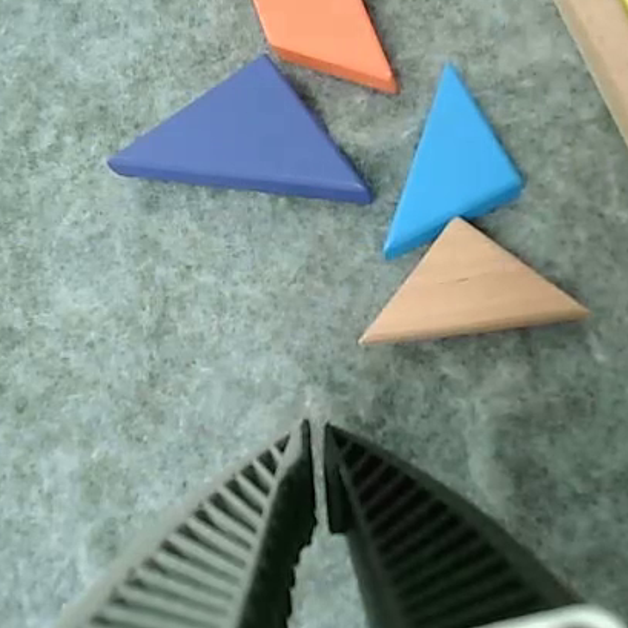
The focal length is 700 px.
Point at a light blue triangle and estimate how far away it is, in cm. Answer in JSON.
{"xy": [452, 166], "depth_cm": 15.0}
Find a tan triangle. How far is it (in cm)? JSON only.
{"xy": [475, 290], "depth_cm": 14.5}
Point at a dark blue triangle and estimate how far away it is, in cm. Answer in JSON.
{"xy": [247, 135], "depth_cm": 15.9}
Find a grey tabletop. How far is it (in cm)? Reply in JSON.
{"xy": [46, 350], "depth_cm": 16.5}
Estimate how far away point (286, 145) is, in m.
0.156
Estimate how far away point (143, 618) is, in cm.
8.2
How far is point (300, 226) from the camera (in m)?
0.160
